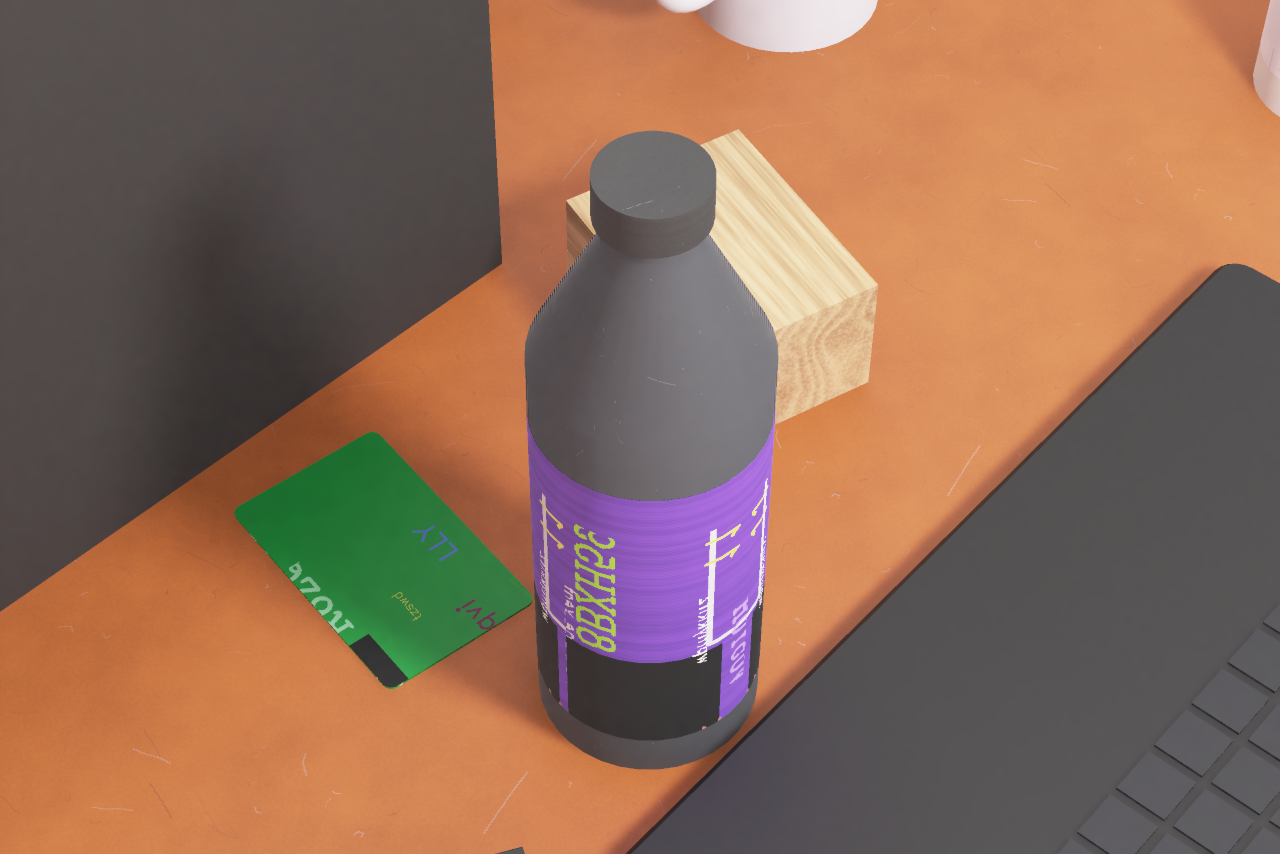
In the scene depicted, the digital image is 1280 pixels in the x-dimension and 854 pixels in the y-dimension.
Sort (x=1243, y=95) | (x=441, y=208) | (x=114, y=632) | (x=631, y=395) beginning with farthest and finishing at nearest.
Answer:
(x=1243, y=95) → (x=441, y=208) → (x=114, y=632) → (x=631, y=395)

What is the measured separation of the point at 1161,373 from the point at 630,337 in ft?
0.866

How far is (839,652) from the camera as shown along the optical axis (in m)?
0.773

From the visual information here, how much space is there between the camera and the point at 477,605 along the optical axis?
0.797m

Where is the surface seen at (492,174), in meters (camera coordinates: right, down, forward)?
(-0.048, -0.082, 0.857)

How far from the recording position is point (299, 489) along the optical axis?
826 mm

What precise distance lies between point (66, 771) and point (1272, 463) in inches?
14.75

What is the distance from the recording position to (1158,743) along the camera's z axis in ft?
2.465

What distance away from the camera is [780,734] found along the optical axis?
75.4cm

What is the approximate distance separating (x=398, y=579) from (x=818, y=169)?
225mm

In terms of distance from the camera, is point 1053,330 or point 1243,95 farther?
point 1243,95

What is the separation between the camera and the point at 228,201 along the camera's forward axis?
767mm

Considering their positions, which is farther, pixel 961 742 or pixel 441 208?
pixel 441 208

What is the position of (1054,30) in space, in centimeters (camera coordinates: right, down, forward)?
(15.1, -14.5, 96.9)

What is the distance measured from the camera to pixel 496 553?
811 mm

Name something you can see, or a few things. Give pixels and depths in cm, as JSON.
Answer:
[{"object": "card", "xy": [383, 559], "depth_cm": 80.8}]

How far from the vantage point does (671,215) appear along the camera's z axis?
61.7 centimetres

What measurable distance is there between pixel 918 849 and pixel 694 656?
82 mm
